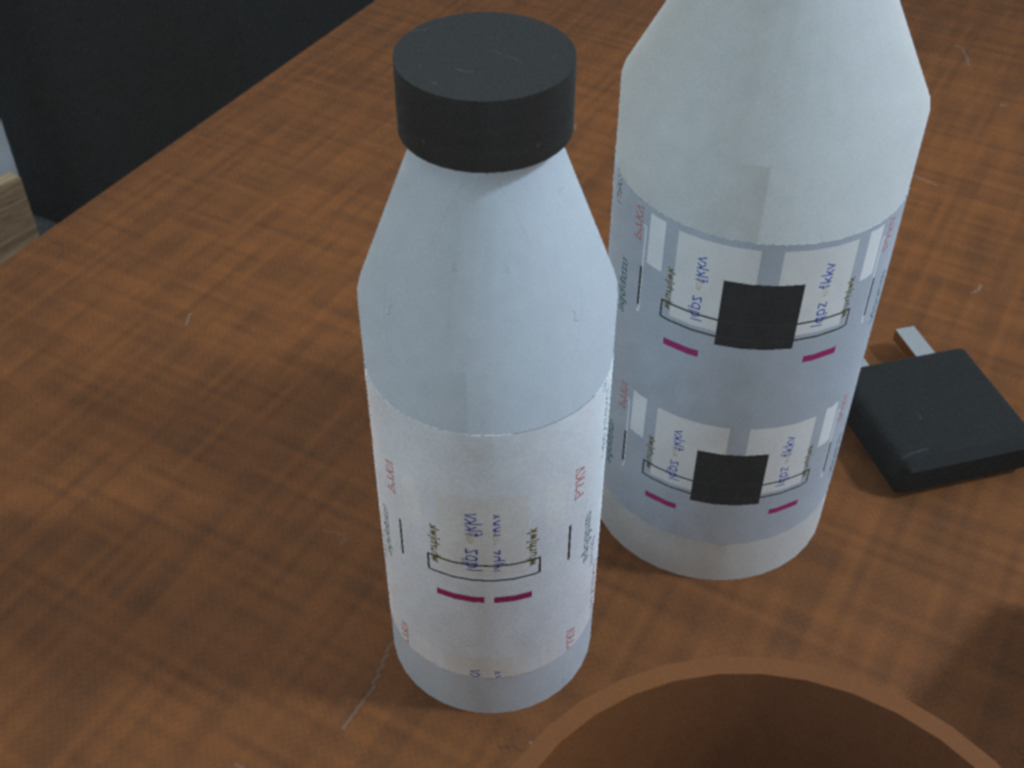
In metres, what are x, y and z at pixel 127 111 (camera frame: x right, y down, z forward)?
(-0.444, -0.315, 1.404)

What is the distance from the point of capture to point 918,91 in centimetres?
24.0

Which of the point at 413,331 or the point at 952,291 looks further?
the point at 952,291

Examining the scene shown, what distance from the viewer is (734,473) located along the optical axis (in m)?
0.29

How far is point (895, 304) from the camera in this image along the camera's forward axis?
0.40 metres

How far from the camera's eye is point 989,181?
1.480ft

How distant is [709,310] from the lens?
0.843ft

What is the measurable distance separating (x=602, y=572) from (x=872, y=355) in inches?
4.86

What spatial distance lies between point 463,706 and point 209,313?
17.0 centimetres

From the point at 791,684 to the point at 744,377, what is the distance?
100 millimetres

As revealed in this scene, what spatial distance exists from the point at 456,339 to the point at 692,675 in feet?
0.23

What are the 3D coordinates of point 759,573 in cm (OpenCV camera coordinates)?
(6.5, 4.9, 31.7)

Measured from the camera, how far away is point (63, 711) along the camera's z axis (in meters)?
0.29

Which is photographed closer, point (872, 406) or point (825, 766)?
point (825, 766)

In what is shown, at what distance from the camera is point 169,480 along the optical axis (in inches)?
13.41

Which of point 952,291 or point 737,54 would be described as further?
point 952,291

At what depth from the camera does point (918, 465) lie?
1.081ft

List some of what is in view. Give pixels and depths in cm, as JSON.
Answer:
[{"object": "plug", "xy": [933, 418], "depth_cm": 34.1}]
